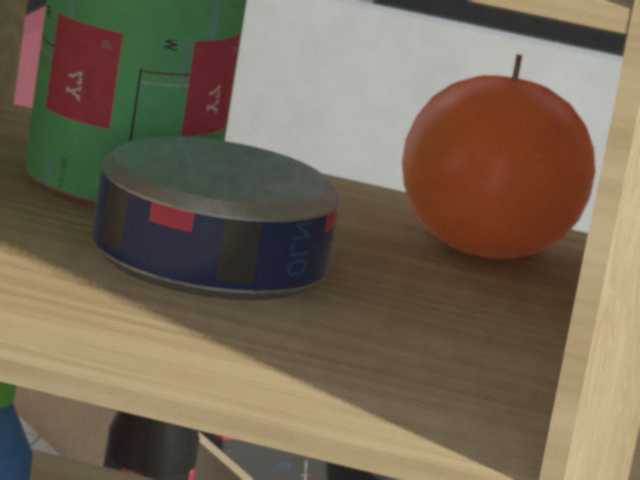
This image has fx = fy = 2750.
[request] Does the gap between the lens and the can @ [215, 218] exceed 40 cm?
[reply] Yes
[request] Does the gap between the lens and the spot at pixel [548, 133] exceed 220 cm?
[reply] No
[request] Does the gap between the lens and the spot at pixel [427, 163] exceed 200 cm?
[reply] No
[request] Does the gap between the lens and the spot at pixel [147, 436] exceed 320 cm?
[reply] No
